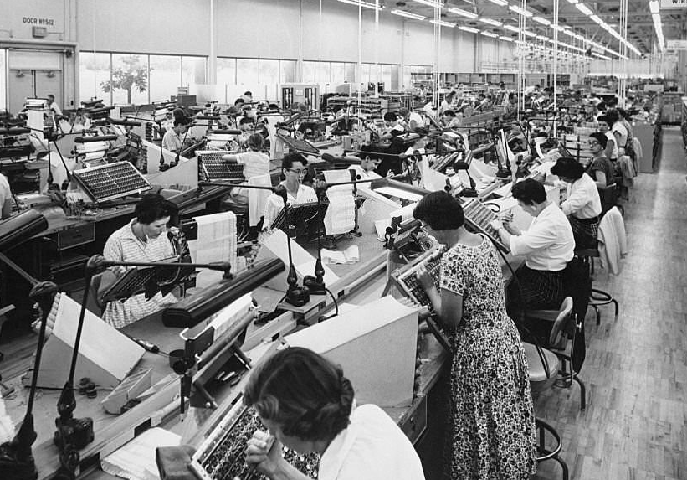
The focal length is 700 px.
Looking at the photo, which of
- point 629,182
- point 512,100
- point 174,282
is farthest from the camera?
point 512,100

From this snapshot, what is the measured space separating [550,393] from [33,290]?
12.3ft

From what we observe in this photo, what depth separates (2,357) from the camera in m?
3.01

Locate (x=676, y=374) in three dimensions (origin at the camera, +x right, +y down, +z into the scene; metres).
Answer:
(2.34, 0.95, 4.95)

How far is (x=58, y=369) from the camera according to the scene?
8.31ft

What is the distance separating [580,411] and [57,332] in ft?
10.7

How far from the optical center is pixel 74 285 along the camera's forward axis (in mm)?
5482

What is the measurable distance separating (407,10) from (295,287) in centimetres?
2581

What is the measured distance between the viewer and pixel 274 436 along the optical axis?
1.70m

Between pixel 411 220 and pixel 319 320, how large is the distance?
1.28m

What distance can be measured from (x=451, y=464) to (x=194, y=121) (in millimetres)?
8573

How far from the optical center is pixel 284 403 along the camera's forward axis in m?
1.63

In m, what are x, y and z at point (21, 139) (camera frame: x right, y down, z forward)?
(-4.10, -1.28, 8.96)

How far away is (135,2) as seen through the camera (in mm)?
16652

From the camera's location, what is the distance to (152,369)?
2.80m

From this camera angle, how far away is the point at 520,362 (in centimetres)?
298

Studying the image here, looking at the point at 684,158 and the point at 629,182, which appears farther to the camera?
the point at 684,158

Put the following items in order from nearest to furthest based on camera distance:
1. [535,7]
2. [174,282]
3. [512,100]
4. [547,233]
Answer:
[174,282]
[547,233]
[512,100]
[535,7]

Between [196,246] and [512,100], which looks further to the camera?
[512,100]

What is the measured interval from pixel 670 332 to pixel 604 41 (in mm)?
44459

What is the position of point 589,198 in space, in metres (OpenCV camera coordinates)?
(2.19, -0.37, 6.22)

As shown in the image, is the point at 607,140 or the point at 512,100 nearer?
the point at 607,140

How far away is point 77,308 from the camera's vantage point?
259cm
